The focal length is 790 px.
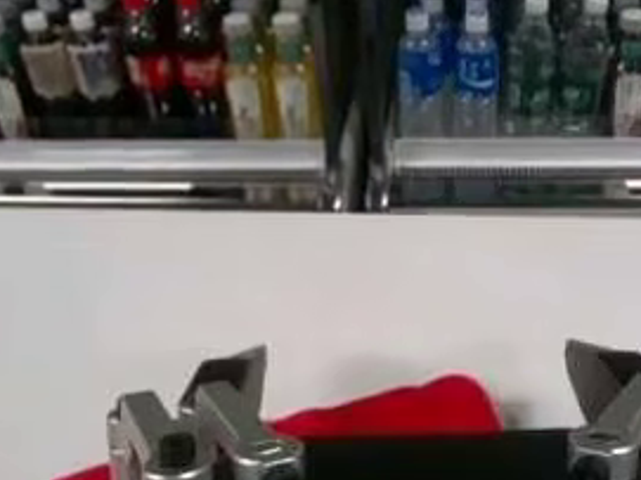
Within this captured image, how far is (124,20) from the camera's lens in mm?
1182

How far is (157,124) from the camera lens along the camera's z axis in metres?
1.218

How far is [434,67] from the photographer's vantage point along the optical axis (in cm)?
109.4

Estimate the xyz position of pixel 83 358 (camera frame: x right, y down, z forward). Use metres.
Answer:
(-0.077, 0.039, 0.273)

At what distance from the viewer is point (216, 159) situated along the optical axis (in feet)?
3.864

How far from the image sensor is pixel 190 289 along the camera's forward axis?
0.295 m

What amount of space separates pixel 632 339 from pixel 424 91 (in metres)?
0.897

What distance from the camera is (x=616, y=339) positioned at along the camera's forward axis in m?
0.250

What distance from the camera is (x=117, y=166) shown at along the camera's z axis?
120.4cm

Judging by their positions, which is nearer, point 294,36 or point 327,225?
point 327,225

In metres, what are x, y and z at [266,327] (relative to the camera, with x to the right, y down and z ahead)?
(-0.018, 0.030, 0.275)

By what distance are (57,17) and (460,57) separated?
586 millimetres

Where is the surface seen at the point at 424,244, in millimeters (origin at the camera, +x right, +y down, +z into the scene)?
(41, 2, 302)

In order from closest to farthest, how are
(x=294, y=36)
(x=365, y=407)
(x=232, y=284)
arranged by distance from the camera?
(x=365, y=407), (x=232, y=284), (x=294, y=36)

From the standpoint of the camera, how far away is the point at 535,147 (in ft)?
3.647

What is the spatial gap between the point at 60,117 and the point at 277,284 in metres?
1.046

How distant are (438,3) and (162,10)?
397 mm

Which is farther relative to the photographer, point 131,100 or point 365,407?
point 131,100

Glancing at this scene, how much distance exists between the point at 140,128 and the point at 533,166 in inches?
23.21

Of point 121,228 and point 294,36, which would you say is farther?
point 294,36

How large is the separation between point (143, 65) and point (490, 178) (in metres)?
0.524

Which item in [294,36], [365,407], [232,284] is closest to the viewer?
[365,407]

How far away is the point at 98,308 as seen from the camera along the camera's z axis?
0.961ft
